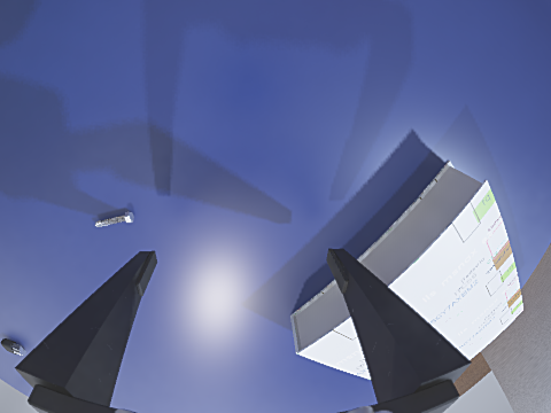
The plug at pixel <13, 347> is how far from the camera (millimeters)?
149 millimeters
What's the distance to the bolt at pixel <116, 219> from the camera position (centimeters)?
10 centimeters
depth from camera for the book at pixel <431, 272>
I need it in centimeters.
10 centimeters
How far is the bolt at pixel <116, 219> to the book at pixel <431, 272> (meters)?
0.15 meters
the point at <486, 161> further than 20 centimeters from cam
No
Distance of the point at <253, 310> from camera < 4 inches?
No
